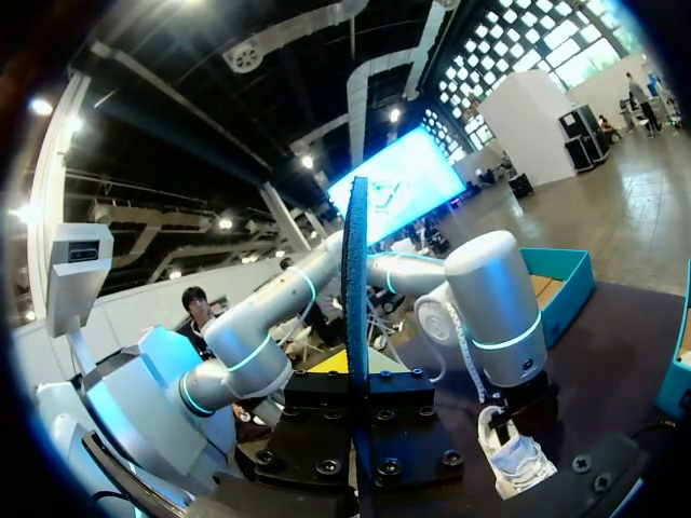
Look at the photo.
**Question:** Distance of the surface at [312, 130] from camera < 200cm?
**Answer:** no

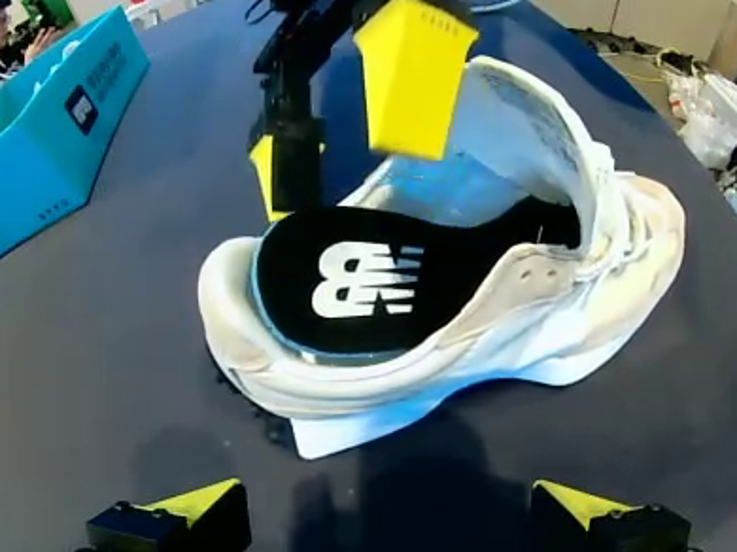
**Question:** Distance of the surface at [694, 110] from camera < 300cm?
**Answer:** yes

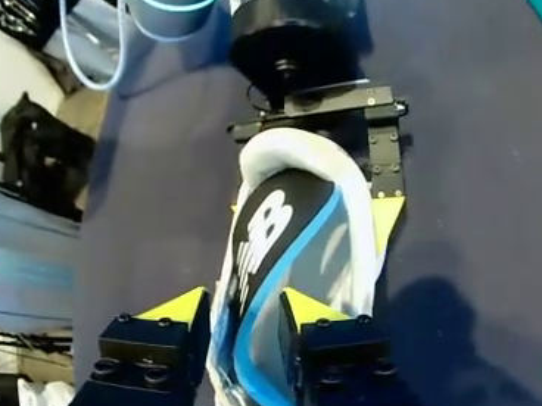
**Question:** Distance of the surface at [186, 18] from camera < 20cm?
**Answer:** no

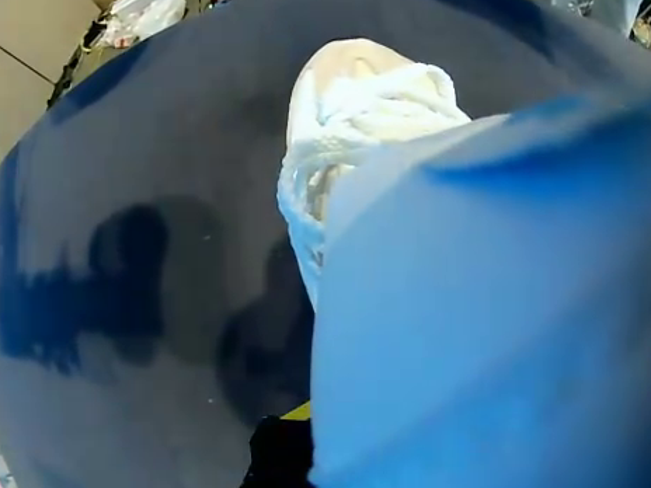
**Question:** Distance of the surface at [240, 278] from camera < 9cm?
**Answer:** no

